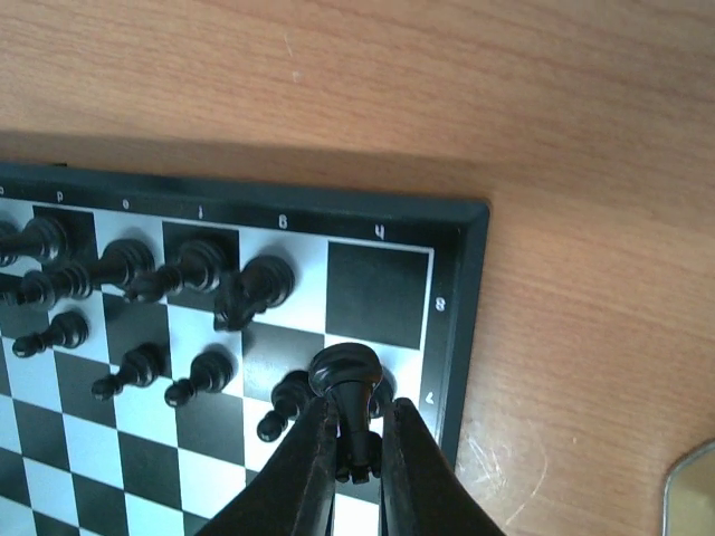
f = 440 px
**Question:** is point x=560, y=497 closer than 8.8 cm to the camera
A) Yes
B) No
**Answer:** B)

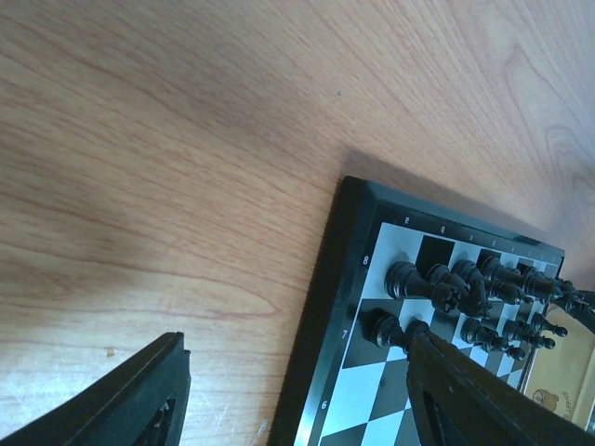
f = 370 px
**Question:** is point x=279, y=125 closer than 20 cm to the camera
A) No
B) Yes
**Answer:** B)

